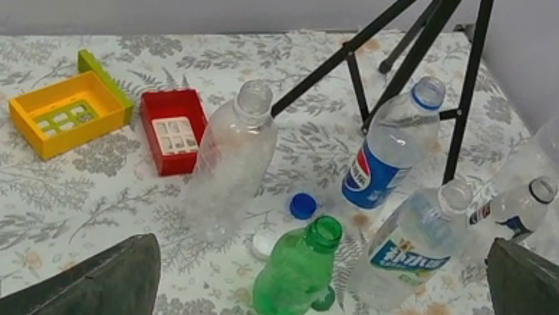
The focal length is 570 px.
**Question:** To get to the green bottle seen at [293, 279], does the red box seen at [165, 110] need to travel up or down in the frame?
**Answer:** down

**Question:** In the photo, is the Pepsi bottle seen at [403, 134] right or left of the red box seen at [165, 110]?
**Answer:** right

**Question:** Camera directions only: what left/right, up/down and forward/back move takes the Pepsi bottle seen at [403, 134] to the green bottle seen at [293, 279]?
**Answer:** 10.1 cm to the left, then 13.1 cm down, then 3.5 cm back

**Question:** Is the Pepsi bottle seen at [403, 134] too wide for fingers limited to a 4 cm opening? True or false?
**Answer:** true

